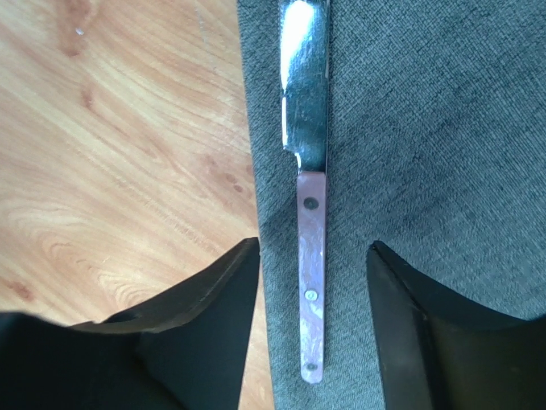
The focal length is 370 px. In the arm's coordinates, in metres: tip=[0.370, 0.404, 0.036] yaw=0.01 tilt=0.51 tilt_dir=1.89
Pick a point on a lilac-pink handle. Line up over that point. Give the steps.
Lilac-pink handle: at (312, 247)
Spot straight below the gripper: (314, 236)
Offset right in the picture ≈ -0.001 m
Offset up in the picture ≈ -0.006 m
Picture right, in the arm's axes = (cos(yaw), sin(yaw)) = (cos(0.01), sin(0.01)) = (1.000, 0.010)
Picture up, in the arm's axes = (-sin(yaw), cos(yaw)) = (-0.010, 1.000)
Move = offset right × picture right + offset up × picture up = -0.001 × (1.000, 0.010) + (-0.006) × (-0.010, 1.000) = (-0.001, -0.006) m
Goal = tip + move = (0.370, 0.404) + (-0.001, -0.006) = (0.369, 0.398) m
Length of the move = √((-0.001)² + (-0.006)²) = 0.006 m
Lined up already (within 0.02 m)? 0.006 < 0.02, so yes
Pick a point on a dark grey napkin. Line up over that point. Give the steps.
Dark grey napkin: at (509, 154)
Spot straight below the gripper: (314, 236)
Offset right in the picture ≈ 0.071 m
Offset up in the picture ≈ 0.037 m
Picture right, in the arm's axes = (cos(yaw), sin(yaw)) = (cos(0.01), sin(0.01)) = (1.000, 0.010)
Picture up, in the arm's axes = (-sin(yaw), cos(yaw)) = (-0.010, 1.000)
Move = offset right × picture right + offset up × picture up = 0.071 × (1.000, 0.010) + 0.037 × (-0.010, 1.000) = (0.071, 0.038) m
Goal = tip + move = (0.370, 0.404) + (0.071, 0.038) = (0.441, 0.442) m
Length of the move = √(0.071² + 0.038²) = 0.081 m
Lined up already (within 0.02 m)? 0.081 ≥ 0.02, so no
